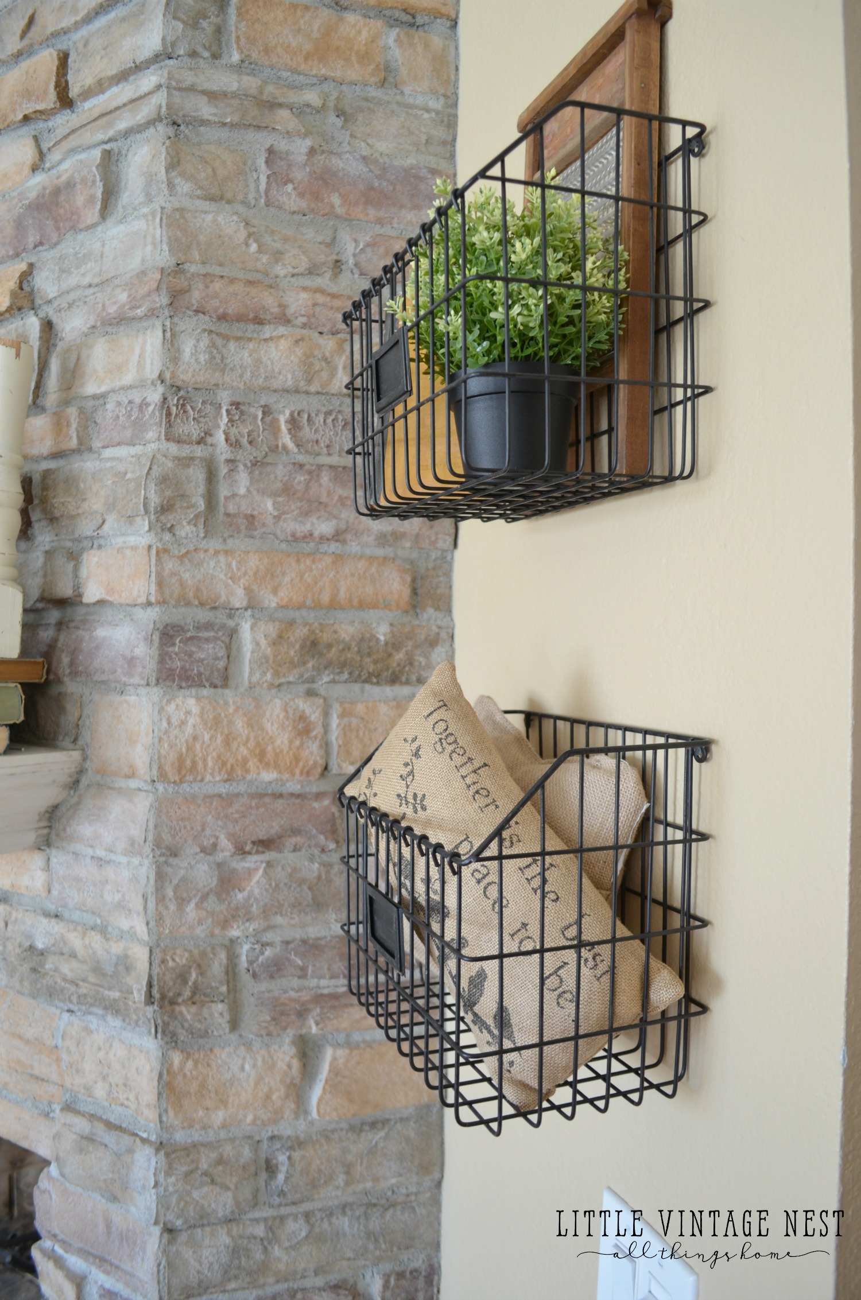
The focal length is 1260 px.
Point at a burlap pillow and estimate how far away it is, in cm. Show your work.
Position in the image: (459, 815)
Endpoints: (408, 710), (588, 1057)
Apparent size = sqrt((588 - 408)^2 + (1057 - 710)^2) = 391 px
Actual size: about 33.9 cm
Distance from the camera = focal length * actual size / apparent size = 1260 * 33.9 / 391 = 109.2 cm
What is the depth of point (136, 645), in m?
1.458
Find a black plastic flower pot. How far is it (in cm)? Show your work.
Position in the image: (514, 418)
Endpoints: (456, 424), (574, 411)
Apparent size = sqrt((574 - 456)^2 + (424 - 411)^2) = 119 px
Actual size: about 10.2 cm
Distance from the camera = focal length * actual size / apparent size = 1260 * 10.2 / 119 = 108.0 cm
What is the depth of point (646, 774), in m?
1.165
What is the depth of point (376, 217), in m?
1.557
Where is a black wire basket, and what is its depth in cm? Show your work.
Position in the image: (436, 938)
Endpoints: (401, 1051), (709, 751)
Apparent size = sqrt((709 - 401)^2 + (1051 - 751)^2) = 430 px
Actual size: about 39.3 cm
Distance from the camera = focal length * actual size / apparent size = 1260 * 39.3 / 430 = 115.2 cm
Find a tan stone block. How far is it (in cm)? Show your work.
Position in the image: (281, 580)
Endpoints: (156, 577), (411, 585)
Apparent size = sqrt((411 - 156)^2 + (585 - 577)^2) = 255 px
Actual size: about 30.4 cm
Distance from the camera = focal length * actual size / apparent size = 1260 * 30.4 / 255 = 150.2 cm
